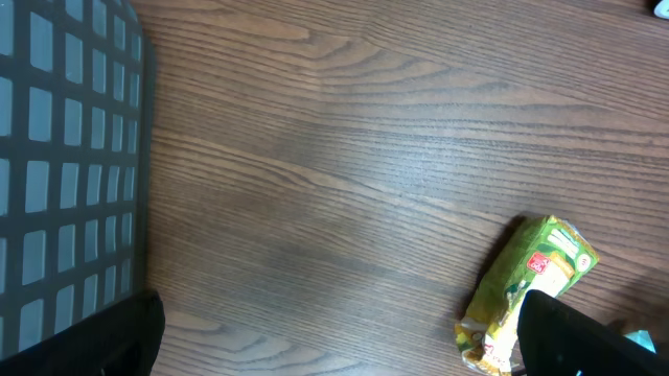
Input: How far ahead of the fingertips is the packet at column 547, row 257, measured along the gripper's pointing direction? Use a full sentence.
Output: The gripper's remaining advance to be level with the packet at column 547, row 257 is 143 mm.
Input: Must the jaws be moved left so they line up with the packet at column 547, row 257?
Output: nope
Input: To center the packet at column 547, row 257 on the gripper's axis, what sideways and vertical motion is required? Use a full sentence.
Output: The alignment correction needed for the packet at column 547, row 257 in the gripper's frame is 166 mm right and 92 mm down.
